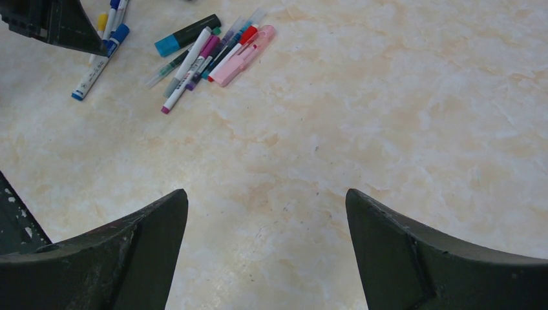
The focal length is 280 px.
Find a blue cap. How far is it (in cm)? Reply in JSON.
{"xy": [166, 45], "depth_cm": 41.7}
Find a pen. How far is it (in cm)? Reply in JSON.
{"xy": [202, 39], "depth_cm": 40.8}
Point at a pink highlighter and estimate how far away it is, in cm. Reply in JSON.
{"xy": [244, 56], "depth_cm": 39.5}
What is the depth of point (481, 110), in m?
0.331
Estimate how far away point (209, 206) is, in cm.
33.8
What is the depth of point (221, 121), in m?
0.376
